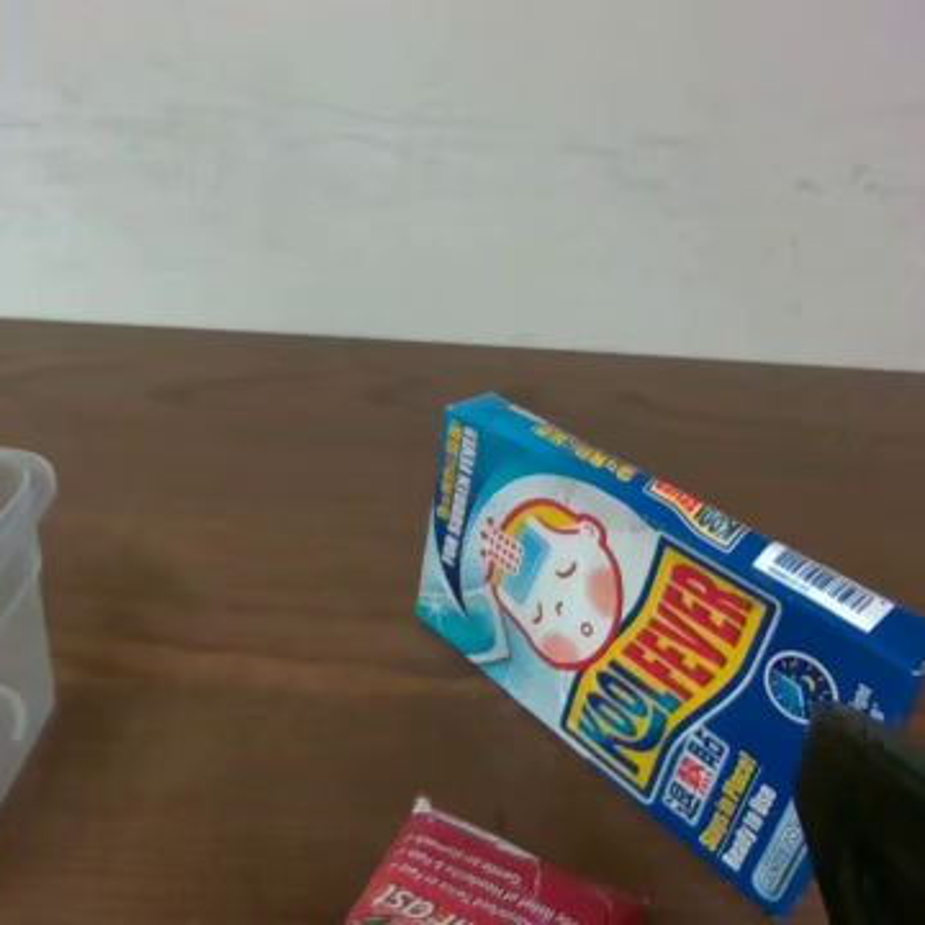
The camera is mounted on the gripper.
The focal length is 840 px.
If the blue Kool Fever box near (674,641) were nudged toward the picture's centre line, which way would it travel, left or right?
[a] right
[b] left
Answer:
b
Suppose you trimmed away the left half of the picture. Would most of the blue Kool Fever box near (674,641) remain?
[a] no
[b] yes
Answer:
b
